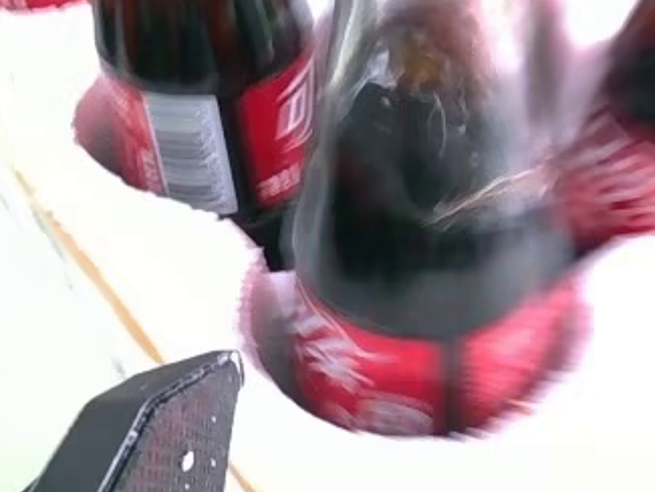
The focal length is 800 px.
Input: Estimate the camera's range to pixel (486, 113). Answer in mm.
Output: 113
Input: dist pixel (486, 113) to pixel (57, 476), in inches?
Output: 2.9
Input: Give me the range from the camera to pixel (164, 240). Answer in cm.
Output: 16.8
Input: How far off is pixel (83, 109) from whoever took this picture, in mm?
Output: 199
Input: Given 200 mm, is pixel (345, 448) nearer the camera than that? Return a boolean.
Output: True
